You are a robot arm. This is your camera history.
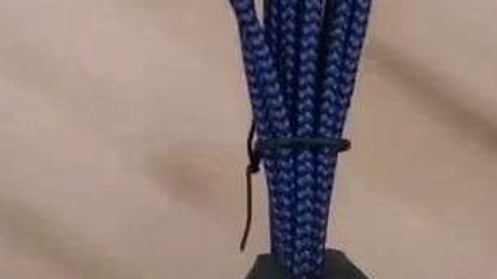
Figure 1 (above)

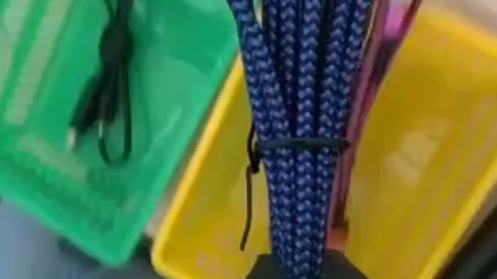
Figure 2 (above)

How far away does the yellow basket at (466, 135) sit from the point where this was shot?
248 mm
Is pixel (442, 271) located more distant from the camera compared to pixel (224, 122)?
Yes
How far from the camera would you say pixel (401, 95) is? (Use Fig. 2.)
259 mm
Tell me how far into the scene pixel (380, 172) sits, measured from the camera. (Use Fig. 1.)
212 mm
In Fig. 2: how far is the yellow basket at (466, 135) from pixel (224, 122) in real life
114 mm
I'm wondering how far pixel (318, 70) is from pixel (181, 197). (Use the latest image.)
144 mm
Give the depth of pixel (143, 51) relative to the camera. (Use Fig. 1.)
214 mm
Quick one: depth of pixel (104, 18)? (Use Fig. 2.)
286 mm
